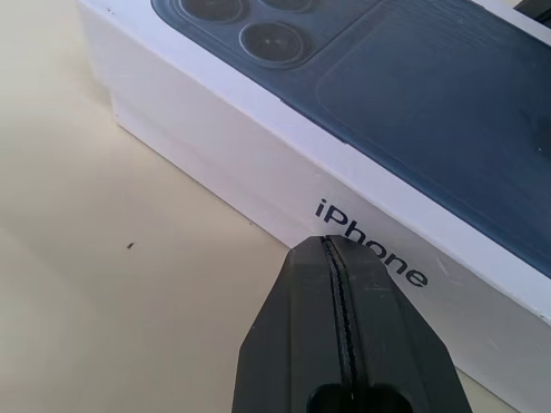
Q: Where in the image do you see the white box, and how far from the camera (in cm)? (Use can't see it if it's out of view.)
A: x=195, y=173, 12 cm
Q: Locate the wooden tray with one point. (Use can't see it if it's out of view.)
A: can't see it
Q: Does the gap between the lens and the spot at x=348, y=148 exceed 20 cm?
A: no
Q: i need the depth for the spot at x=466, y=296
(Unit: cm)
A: 8 cm
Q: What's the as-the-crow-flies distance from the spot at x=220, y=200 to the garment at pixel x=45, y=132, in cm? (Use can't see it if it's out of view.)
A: can't see it
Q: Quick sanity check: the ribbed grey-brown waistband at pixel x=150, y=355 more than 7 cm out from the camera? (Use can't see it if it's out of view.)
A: can't see it
